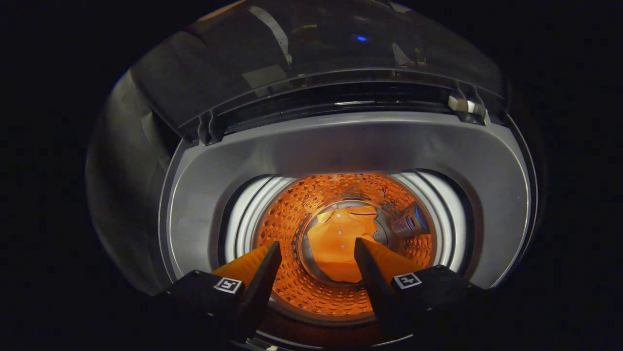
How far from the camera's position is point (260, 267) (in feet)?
0.311

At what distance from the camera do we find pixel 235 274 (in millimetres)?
80

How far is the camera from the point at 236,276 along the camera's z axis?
0.256 feet

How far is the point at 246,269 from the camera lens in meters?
0.090

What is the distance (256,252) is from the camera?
119 millimetres

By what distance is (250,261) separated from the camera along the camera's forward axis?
0.102 m

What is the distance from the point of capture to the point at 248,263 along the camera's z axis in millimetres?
98
